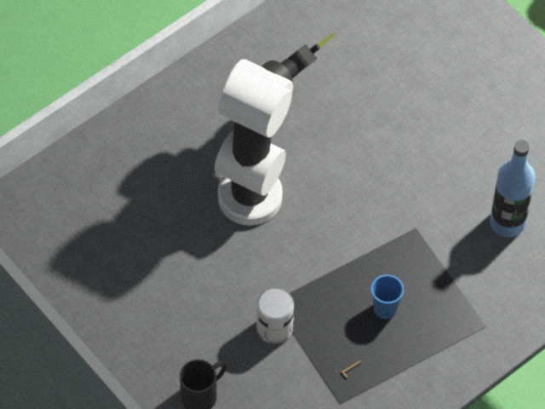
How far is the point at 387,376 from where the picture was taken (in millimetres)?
4982

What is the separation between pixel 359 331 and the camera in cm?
503.4

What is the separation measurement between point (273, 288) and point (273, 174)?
25.1 cm

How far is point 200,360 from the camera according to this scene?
4891mm

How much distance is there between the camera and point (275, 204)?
5.147 m

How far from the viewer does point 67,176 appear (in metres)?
5.216

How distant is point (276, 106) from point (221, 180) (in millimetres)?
380

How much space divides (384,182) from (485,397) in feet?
3.146

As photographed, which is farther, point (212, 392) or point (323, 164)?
point (323, 164)

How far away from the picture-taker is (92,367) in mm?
4393

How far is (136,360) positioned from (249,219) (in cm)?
39.2

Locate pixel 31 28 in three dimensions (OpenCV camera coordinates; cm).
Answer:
(-63.8, -46.6, 651.2)

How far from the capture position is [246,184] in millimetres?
5037

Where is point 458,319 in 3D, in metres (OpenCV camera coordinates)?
(0.383, 0.236, 5.050)

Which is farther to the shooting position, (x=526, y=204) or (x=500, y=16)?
(x=500, y=16)

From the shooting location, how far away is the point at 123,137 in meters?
5.267
